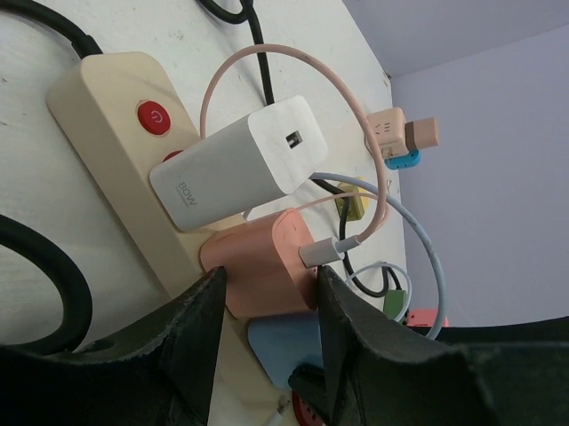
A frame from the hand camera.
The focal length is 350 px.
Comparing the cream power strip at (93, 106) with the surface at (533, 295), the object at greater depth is the surface at (533, 295).
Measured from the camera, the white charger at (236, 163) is 11.9 centimetres away.
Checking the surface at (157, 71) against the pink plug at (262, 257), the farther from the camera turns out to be the surface at (157, 71).
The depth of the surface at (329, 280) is 12.3 centimetres.
